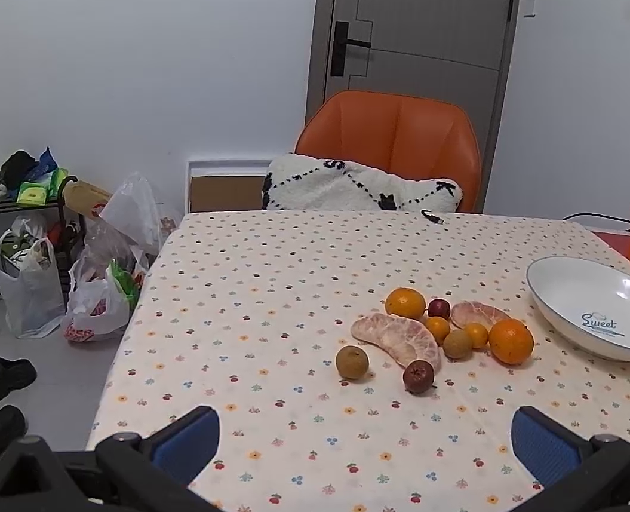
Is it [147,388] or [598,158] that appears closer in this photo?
[147,388]

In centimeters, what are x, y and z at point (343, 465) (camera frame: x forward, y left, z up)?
(27.1, -1.6, -13.8)

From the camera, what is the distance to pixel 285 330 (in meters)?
0.41

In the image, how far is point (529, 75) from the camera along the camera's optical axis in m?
1.61

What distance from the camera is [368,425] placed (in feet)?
1.00

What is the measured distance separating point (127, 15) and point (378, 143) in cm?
124.1

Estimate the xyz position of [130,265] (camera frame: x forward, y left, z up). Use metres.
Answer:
(1.667, 0.738, -0.023)

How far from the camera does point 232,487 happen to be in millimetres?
251

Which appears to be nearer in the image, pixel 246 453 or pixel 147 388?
pixel 246 453

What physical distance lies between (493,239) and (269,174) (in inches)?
23.97

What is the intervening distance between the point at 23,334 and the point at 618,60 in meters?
2.40

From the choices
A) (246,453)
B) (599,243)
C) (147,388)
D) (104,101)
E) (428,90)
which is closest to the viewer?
(246,453)

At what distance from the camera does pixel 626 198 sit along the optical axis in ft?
3.71

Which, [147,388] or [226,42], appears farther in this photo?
[226,42]

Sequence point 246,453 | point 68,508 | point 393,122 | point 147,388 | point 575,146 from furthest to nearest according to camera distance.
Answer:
point 575,146 → point 393,122 → point 147,388 → point 246,453 → point 68,508

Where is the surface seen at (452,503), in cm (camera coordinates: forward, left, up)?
(24.1, -8.5, -15.7)

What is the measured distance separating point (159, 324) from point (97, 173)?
5.443ft

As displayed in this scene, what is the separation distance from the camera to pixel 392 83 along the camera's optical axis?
1.78 m

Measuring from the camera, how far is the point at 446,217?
0.71m

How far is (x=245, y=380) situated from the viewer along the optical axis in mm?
345

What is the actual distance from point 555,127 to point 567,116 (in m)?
0.08

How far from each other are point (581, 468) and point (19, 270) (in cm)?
181.3

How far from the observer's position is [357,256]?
1.842 feet
